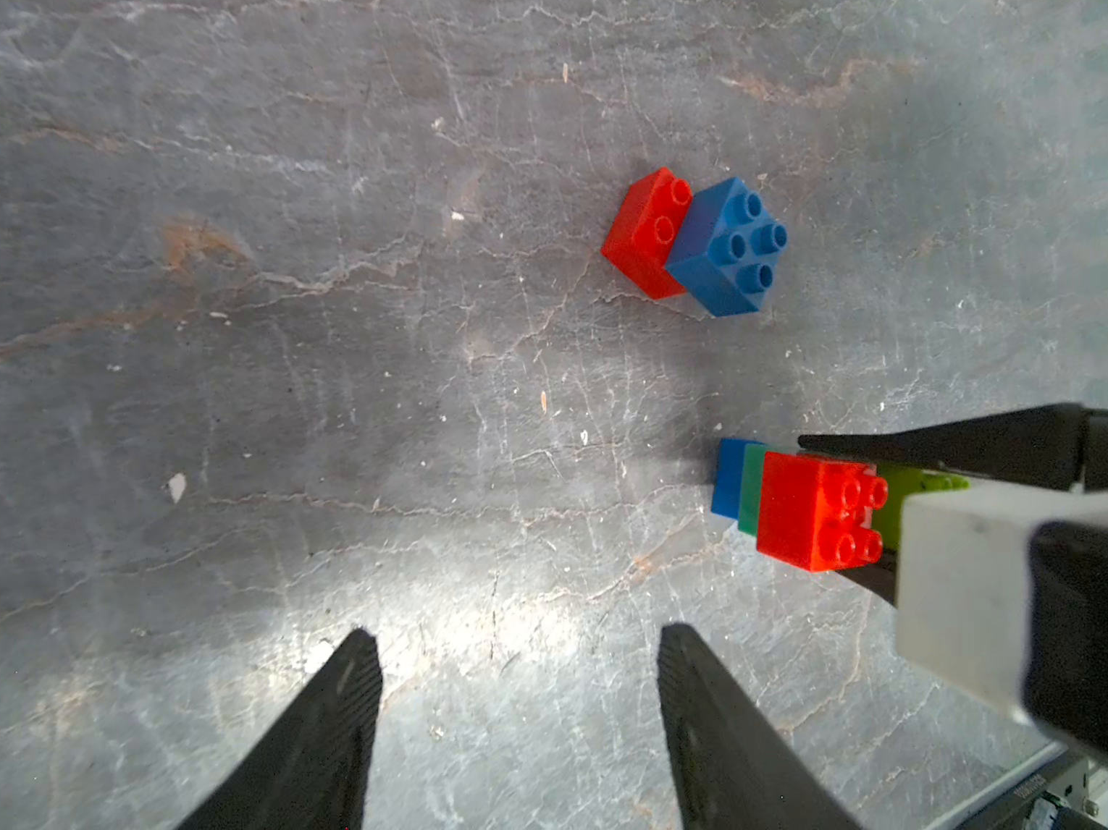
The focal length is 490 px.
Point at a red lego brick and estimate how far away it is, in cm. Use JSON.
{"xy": [822, 496], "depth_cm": 14.9}
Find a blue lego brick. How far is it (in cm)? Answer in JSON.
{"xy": [730, 243], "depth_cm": 15.7}
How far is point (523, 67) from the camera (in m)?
0.17
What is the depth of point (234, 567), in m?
0.13
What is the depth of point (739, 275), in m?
0.17
